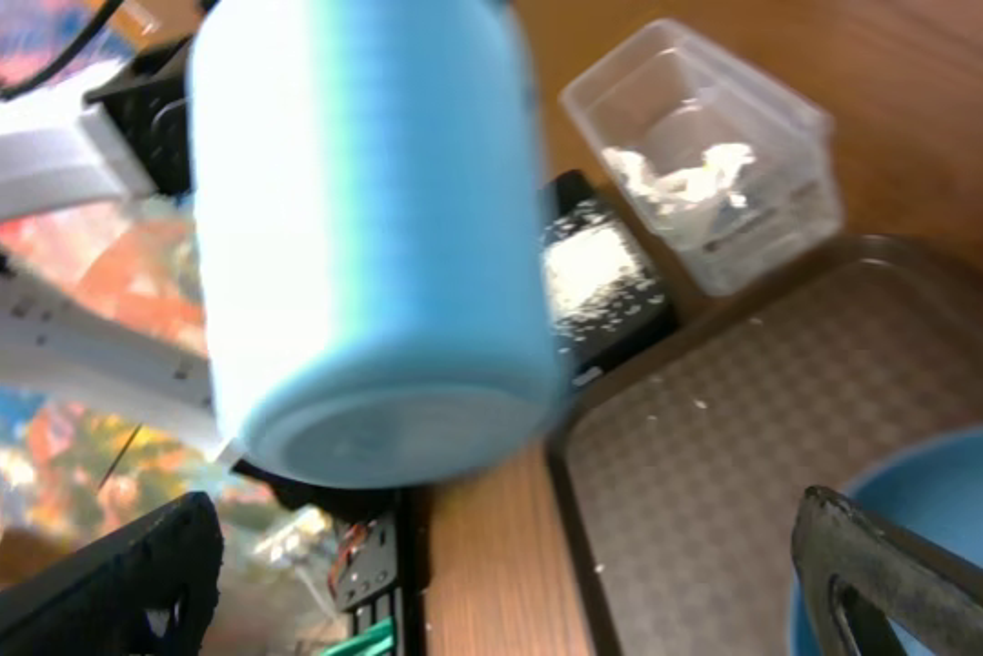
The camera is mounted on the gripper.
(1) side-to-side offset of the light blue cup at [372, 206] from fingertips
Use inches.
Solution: left 0.7
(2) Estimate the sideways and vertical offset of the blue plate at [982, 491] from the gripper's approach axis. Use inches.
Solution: right 9.1, then down 4.5
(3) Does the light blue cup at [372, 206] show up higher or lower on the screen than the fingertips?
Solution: higher
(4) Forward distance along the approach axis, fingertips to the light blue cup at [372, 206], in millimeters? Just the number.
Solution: 17
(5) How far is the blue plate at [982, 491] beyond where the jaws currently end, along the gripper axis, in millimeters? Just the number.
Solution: 149
